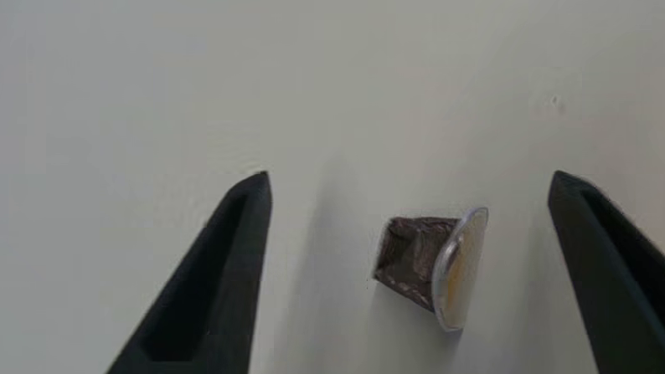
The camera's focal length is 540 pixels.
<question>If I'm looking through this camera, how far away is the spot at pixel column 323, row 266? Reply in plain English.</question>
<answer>About 180 millimetres from the camera.</answer>
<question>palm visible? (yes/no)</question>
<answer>No</answer>
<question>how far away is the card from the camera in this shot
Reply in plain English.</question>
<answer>I don't see the card anywhere in the frame.</answer>
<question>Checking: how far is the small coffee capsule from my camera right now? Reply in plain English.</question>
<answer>Close to 147 millimetres.</answer>
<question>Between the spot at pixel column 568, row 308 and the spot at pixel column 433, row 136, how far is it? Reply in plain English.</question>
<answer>They're about 69 millimetres apart.</answer>
